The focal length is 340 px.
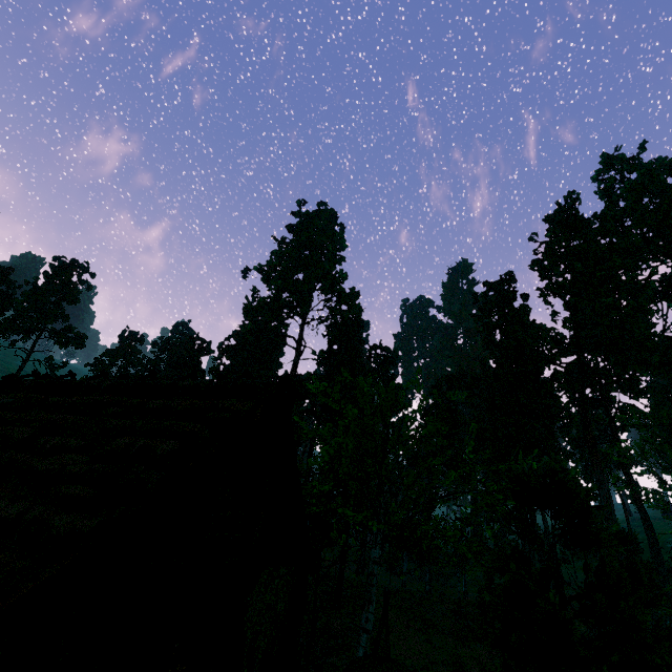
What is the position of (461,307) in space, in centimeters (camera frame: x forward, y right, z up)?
(7950, 2969, 683)

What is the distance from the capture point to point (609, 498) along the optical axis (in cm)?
2894

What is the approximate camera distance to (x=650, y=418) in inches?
1221

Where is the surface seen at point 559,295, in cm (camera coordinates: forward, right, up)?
(3697, 2455, 445)

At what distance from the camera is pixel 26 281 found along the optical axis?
49.1 metres

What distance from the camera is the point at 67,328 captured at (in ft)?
163

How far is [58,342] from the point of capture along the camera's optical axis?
4666 cm

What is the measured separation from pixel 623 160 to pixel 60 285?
3155 inches

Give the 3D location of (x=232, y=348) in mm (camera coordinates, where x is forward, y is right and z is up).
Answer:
(54094, -16651, -1944)

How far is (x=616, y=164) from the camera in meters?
45.2

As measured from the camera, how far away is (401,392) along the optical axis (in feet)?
41.8

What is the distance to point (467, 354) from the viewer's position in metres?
71.4

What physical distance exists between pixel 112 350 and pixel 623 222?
3123 inches

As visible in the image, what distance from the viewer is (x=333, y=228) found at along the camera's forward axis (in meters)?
54.0
